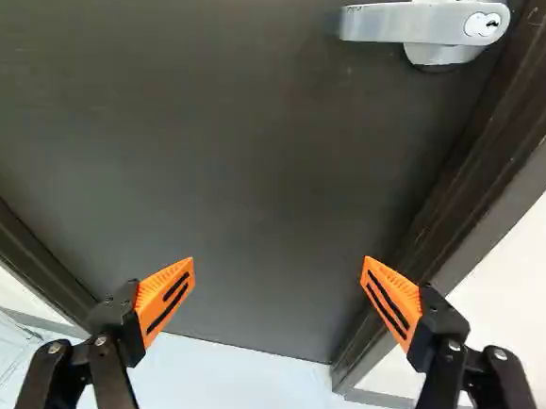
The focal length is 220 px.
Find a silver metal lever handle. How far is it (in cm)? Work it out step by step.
Pixel: (449, 23)
Opposite edges: (338, 19), (508, 24)
Size in the image = sqrt((508 - 338)^2 + (24 - 19)^2) = 170 px
Real size: about 12.3 cm
Depth = focal length * real size / size in the image = 220 * 12.3 / 170 = 15.9 cm
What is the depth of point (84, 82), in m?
0.31
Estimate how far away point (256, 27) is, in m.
0.24
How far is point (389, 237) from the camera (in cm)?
38.1
